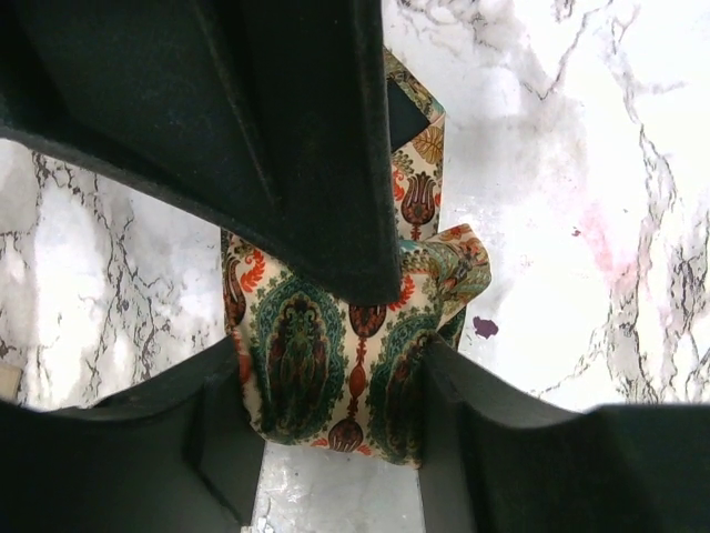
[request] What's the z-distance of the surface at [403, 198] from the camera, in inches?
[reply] 5.9 inches.
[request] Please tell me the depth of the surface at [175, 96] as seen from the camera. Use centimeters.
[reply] 7.5 centimeters.
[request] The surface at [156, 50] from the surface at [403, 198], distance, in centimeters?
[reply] 9.4 centimeters.
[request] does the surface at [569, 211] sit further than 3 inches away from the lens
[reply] Yes.
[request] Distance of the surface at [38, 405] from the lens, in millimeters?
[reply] 151 millimeters.
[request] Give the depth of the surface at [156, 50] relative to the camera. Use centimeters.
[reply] 7.0 centimeters.
